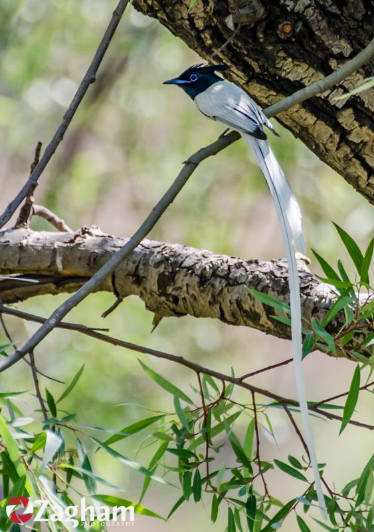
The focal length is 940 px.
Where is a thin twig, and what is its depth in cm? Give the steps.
Position in the image: (258, 443)
Edge pixels: (252, 392), (266, 495)
Size in the image = √((266 − 252)² + (495 − 392)²) = 104 px
True size ≈ 9.2 cm
Distance = focal length × true size ÷ size in the image = 940 × 9.2 ÷ 104 = 83.2 cm
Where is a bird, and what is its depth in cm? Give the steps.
Position in the image: (283, 196)
Edge pixels: (223, 66), (326, 515)
Size in the image = √((326 − 223)² + (515 − 66)²) = 461 px
True size ≈ 43.7 cm
Distance = focal length × true size ÷ size in the image = 940 × 43.7 ÷ 461 = 89.1 cm
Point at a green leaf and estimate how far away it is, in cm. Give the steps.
Position in the image: (129, 462)
Edge pixels: (90, 437), (170, 485)
Size in the image = √((170 − 90)² + (485 − 437)²) = 93 px
True size ≈ 7.5 cm
Distance = focal length × true size ÷ size in the image = 940 × 7.5 ÷ 93 = 75.8 cm
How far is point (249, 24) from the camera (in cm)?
91.4
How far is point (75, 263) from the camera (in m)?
1.16
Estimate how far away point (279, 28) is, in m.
0.91
